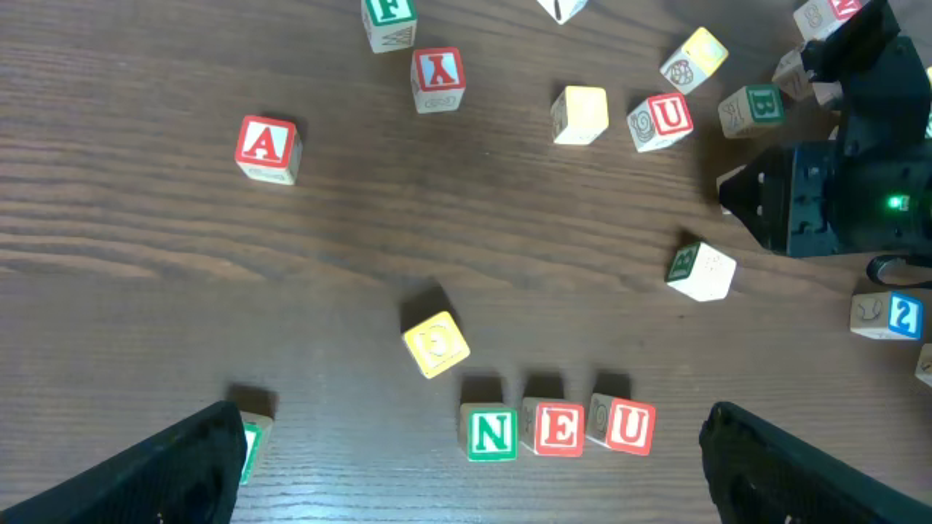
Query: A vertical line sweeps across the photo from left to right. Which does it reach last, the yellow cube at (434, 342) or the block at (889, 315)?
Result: The block.
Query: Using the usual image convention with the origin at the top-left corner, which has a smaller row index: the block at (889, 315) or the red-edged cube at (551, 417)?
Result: The block.
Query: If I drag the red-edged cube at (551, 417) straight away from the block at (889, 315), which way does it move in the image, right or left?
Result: Left.
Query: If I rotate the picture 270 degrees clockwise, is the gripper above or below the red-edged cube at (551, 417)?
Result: Below.
